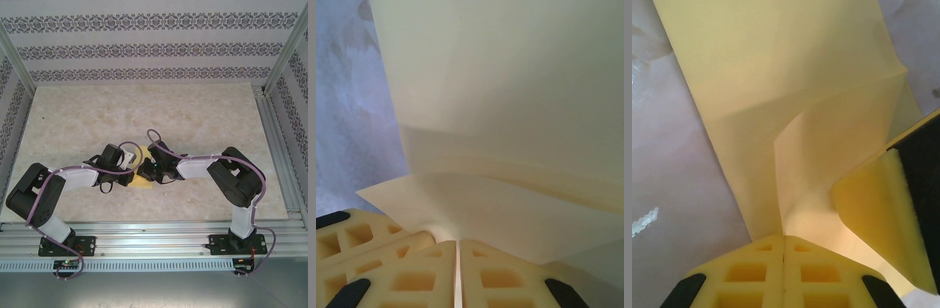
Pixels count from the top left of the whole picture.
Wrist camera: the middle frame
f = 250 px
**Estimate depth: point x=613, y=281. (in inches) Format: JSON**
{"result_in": 2.5}

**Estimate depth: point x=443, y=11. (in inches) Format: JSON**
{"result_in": 2.8}

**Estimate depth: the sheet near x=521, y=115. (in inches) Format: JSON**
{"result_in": 2.6}

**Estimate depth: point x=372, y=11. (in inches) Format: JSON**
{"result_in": 3.7}

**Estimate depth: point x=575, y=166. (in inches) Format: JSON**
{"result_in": 2.4}

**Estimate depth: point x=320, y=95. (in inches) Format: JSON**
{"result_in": 6.0}

